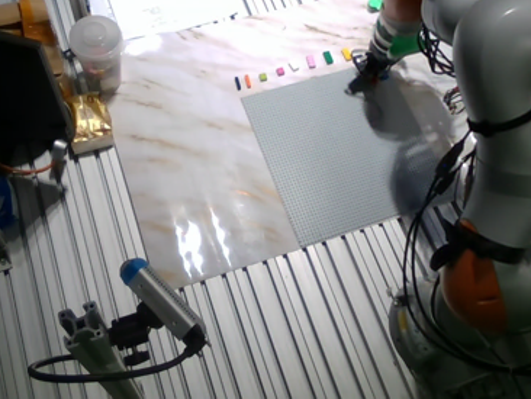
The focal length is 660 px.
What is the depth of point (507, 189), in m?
0.92
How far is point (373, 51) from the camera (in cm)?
146.2
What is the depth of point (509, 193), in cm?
92.1
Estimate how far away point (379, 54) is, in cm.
144.9
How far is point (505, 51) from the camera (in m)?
0.84
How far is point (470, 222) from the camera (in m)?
0.97
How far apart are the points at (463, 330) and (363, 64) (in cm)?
68.6
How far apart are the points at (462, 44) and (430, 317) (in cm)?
53.3
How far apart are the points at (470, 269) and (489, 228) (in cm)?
6.7
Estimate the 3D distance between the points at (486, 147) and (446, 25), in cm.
21.7
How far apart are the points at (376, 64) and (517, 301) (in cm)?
69.6
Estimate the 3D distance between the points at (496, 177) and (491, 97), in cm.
12.7
